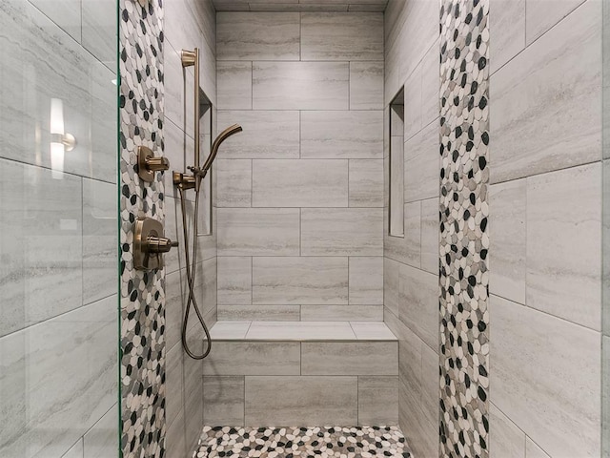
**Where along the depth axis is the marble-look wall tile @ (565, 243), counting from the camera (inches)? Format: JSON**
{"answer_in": 41}

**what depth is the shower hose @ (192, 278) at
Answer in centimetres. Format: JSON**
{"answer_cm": 189}

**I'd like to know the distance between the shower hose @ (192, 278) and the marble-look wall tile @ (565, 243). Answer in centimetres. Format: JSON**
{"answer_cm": 136}

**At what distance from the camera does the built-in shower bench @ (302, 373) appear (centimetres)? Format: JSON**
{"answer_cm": 220}

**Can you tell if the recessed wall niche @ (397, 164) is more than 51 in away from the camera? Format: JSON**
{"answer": true}

